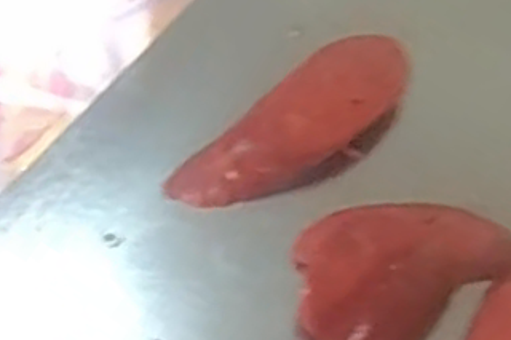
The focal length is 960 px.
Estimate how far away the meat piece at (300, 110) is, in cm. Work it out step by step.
Endpoints: (193, 207), (397, 40)
Physical size: about 11.9 cm
Size in pixels = sqrt((397 - 193)^2 + (207 - 40)^2) = 264 px
Depth = focal length * physical size / size in pixels = 960 * 11.9 / 264 = 43.3 cm
